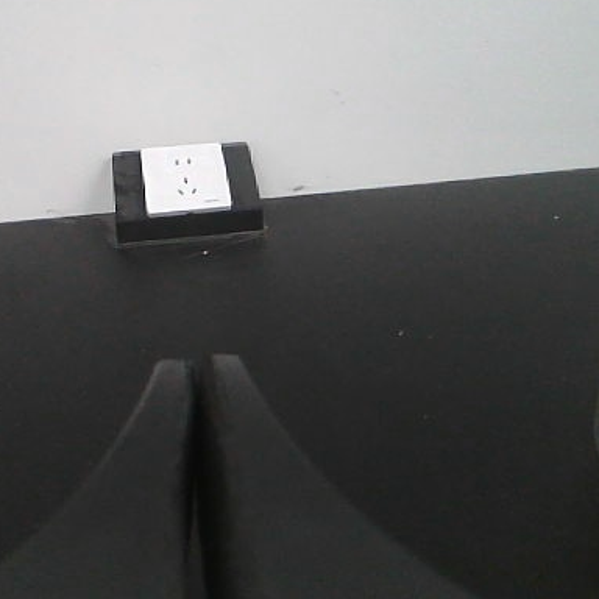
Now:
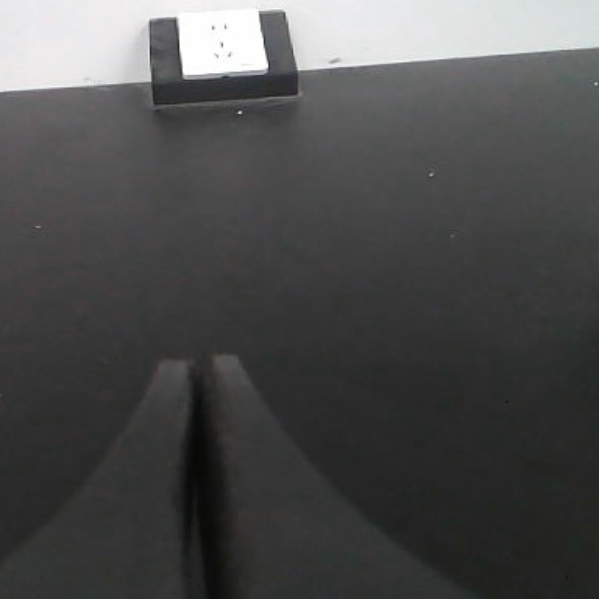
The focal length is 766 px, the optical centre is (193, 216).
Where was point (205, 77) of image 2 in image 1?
[169, 214]
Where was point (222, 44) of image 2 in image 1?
[186, 180]
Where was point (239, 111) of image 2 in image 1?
[204, 251]
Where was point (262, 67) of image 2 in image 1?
[226, 203]
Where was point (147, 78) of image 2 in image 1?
[111, 211]
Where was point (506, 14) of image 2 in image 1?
[464, 142]
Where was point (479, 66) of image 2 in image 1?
[440, 194]
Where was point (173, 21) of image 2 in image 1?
[137, 155]
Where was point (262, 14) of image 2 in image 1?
[225, 147]
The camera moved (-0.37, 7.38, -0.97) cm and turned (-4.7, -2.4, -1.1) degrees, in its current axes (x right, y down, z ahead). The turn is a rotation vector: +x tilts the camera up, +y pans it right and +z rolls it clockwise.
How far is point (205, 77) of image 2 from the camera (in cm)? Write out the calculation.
Same point in image 1: (169, 214)
Lens distortion: small
Corrected for the turn = (169, 214) rotated by (4.7, 2.4, 1.1) degrees = (202, 151)
Parallax in y = 151 − 77 = 74 px
Pixels from centre = 151 − 216 = -65 px
Depth = (focal length × move down − pixels from centre × move ahead) / parallax = (766 × 7.38 − (-65) × (-0.97)) / 74 = (5653.08 − 63.05) / 74 = 5590.03 / 74 = 75.5 cm
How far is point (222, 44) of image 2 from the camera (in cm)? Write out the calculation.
Same point in image 1: (186, 180)
Lens distortion: small
Corrected for the turn = (186, 180) rotated by (4.7, 2.4, 1.1) degrees = (219, 117)
Parallax in y = 117 − 44 = 73 px
Pixels from centre = 117 − 216 = -99 px
Depth = (focal length × move down − pixels from centre × move ahead) / parallax = (766 × 7.38 − (-99) × (-0.97)) / 73 = (5653.08 − 96.03) / 73 = 5557.05 / 73 = 76.1 cm
